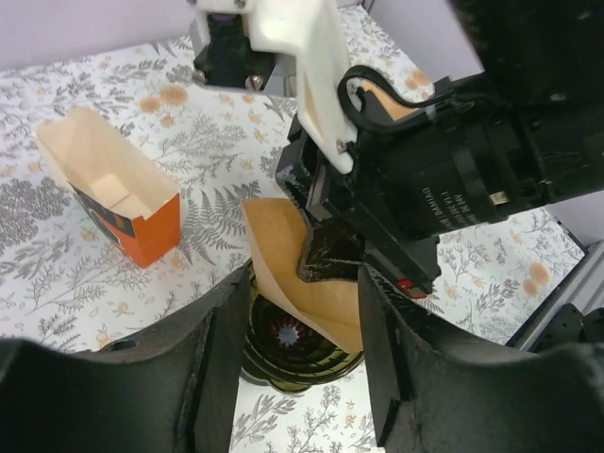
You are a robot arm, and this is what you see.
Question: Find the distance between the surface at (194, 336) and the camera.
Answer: Around 8.1 cm.

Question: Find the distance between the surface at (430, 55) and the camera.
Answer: Around 80.6 cm.

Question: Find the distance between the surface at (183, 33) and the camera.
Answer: Around 63.3 cm.

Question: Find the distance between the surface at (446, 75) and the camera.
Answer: Around 79.6 cm.

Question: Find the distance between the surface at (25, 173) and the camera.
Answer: Around 45.1 cm.

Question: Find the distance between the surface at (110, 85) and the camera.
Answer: Around 54.3 cm.

